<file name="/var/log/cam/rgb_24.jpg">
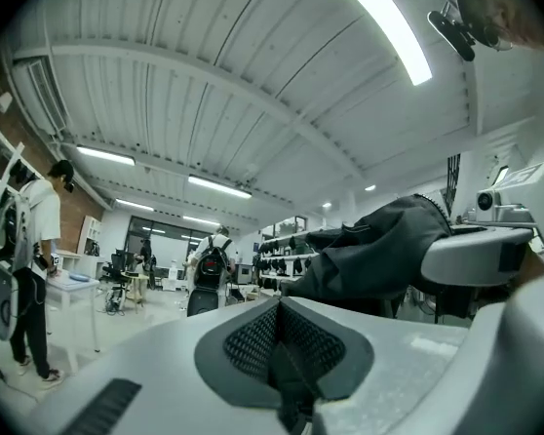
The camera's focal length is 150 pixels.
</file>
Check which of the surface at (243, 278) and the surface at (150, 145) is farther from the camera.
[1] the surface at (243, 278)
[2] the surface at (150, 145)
[1]

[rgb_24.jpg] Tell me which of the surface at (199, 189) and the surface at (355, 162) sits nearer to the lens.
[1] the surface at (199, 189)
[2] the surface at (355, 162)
[2]

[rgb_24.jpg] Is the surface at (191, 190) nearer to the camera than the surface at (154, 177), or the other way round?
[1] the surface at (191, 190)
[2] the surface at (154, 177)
[2]

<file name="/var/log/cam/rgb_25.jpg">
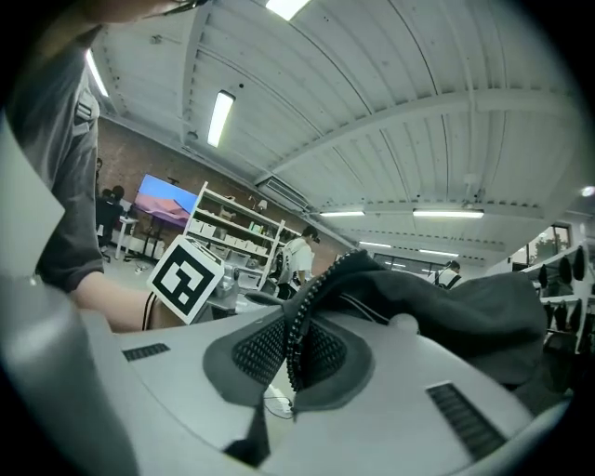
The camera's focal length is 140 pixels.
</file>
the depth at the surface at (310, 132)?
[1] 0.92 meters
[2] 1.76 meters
[2]

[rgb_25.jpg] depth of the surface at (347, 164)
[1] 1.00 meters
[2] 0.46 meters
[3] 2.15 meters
[3]

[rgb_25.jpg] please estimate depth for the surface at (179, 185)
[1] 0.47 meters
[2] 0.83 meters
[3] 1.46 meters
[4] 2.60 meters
[4]

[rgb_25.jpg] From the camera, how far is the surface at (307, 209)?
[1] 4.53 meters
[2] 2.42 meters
[1]

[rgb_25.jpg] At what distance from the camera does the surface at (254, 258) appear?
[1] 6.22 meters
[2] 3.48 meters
[2]

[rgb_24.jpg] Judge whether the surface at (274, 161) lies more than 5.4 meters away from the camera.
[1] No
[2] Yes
[1]

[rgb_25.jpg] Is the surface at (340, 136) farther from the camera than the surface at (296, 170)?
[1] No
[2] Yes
[1]

